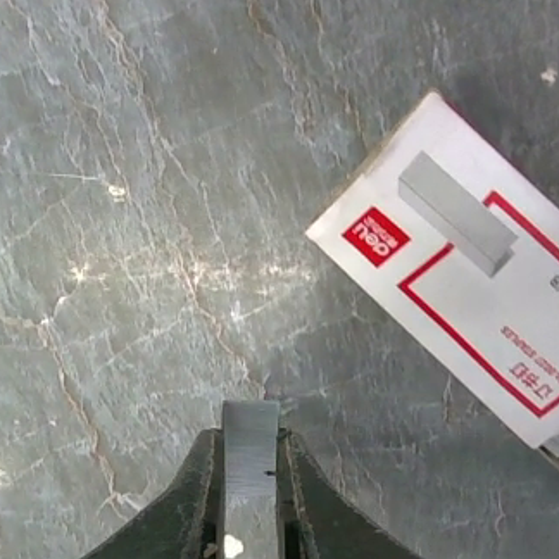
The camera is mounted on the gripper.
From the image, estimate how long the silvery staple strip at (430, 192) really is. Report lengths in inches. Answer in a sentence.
Taking its longest dimension, the silvery staple strip at (430, 192) measures about 1.0 inches.
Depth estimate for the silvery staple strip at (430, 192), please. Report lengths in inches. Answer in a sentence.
Seen from the camera, the silvery staple strip at (430, 192) lies at a depth of 4.9 inches.
